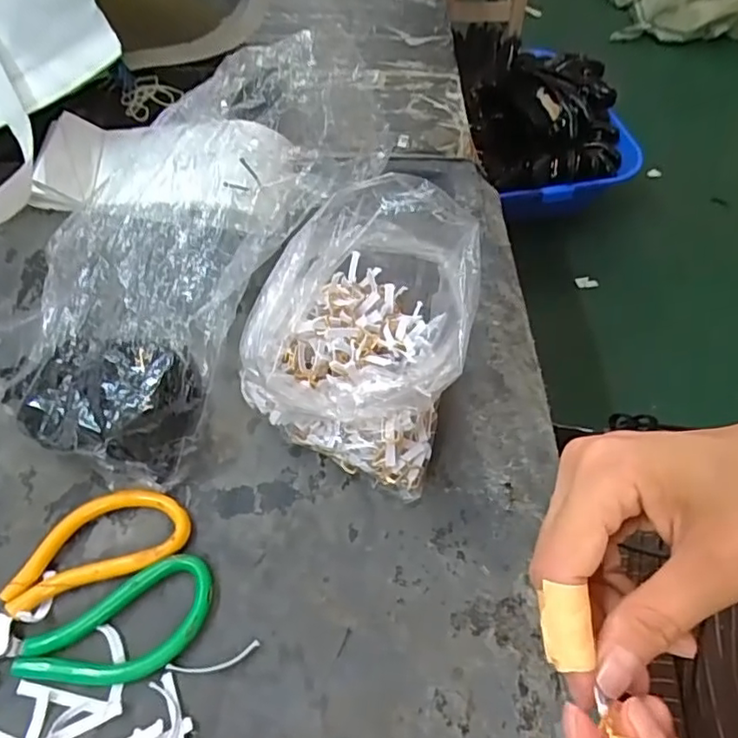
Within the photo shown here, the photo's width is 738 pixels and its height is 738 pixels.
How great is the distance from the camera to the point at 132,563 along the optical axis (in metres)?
0.330

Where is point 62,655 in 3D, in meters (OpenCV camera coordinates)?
(-0.163, 0.153, 0.306)

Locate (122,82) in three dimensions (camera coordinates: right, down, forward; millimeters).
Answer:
(-227, -263, 557)

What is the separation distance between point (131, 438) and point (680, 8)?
2.333 metres

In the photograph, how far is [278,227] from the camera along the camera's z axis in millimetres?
384

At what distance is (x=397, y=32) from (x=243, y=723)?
63.9 cm

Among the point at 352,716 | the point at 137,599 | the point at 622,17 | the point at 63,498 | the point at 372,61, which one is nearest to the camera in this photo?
the point at 352,716

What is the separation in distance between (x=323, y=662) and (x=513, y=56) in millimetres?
1644

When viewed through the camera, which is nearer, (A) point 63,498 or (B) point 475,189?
(A) point 63,498

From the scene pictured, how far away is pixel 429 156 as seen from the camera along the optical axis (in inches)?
19.99

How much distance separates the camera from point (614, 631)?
187 millimetres

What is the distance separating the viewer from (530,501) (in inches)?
14.06

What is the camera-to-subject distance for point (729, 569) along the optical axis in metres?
0.180

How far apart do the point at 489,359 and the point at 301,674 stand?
0.236 meters

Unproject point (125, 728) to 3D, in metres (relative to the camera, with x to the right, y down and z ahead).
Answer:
(-0.123, 0.182, 0.288)

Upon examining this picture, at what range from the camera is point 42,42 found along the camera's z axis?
0.435m

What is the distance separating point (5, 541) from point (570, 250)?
1.401 m

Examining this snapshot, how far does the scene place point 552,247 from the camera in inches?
57.54

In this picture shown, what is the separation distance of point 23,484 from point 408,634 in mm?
253

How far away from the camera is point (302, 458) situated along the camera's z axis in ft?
1.234

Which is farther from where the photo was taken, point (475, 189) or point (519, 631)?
point (475, 189)

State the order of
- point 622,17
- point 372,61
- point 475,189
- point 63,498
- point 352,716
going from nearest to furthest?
1. point 352,716
2. point 63,498
3. point 475,189
4. point 372,61
5. point 622,17

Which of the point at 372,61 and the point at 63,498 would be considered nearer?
the point at 63,498
